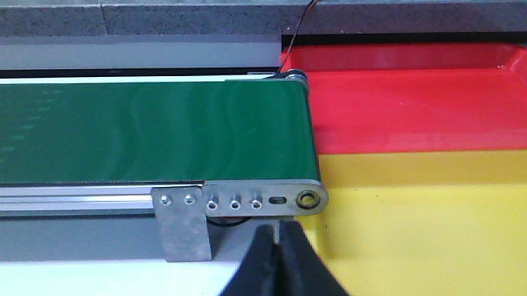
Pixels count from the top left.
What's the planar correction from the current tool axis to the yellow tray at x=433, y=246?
Move 0.11 m right and 0.11 m down.
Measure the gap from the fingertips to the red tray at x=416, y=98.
It measures 0.44 m.
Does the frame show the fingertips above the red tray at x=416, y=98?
No.
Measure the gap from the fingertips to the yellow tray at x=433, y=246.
It measures 0.24 m.
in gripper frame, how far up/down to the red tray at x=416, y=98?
It's 0.06 m down in the gripper's frame.
